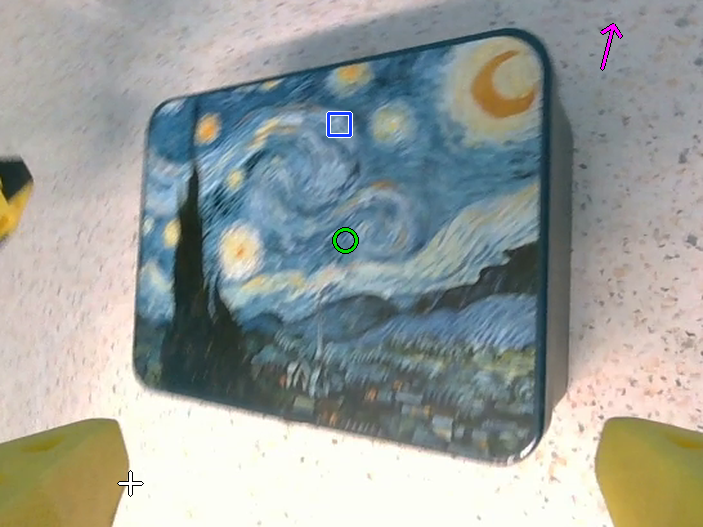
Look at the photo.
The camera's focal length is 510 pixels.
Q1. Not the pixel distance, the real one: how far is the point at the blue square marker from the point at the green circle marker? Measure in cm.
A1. 4.1 centimetres.

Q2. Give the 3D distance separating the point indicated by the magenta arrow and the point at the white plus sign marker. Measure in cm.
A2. 37.3 centimetres.

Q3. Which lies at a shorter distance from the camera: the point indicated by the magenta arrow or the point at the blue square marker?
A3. The point at the blue square marker.

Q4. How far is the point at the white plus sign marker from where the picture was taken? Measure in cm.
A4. 33.1 centimetres.

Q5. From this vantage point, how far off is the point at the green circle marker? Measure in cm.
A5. 17.3 centimetres.

